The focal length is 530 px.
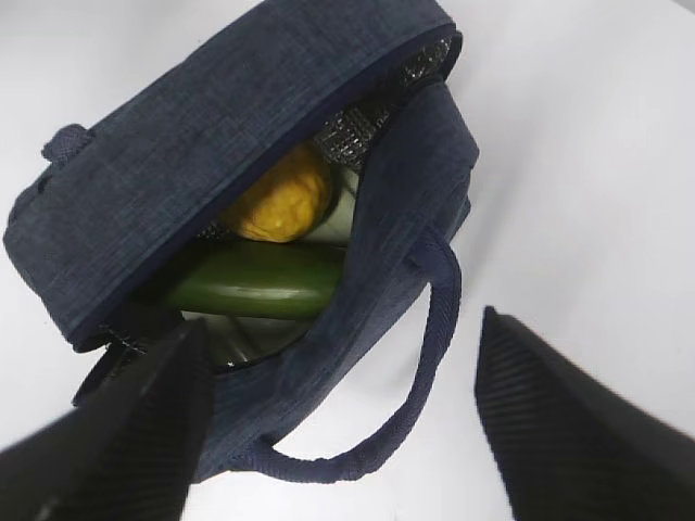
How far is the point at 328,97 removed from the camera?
0.19 metres

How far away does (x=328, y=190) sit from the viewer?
28.8 centimetres

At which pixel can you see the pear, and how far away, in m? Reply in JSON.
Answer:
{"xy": [280, 200], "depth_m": 0.269}

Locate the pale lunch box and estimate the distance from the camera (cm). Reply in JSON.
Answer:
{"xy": [241, 338], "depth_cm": 29.1}

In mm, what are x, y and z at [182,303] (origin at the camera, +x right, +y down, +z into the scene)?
(-87, 33, 278)

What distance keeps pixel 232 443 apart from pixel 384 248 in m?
0.09

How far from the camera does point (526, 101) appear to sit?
39.8 cm

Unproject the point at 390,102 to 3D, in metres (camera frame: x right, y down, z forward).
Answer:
(0.019, -0.064, 0.249)

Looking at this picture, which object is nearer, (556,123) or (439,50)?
(439,50)

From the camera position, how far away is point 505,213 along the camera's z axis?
1.269 ft

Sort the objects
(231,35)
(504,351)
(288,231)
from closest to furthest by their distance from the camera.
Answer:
(504,351) → (231,35) → (288,231)

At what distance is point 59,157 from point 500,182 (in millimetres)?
290

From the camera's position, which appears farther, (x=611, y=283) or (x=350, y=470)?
(x=611, y=283)

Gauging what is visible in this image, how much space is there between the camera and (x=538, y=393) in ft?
0.30

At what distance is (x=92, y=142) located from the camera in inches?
7.68

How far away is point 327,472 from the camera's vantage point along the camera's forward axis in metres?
0.24

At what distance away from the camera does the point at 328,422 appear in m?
0.37

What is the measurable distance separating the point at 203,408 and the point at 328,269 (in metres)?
0.17

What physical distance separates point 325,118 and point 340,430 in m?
0.25
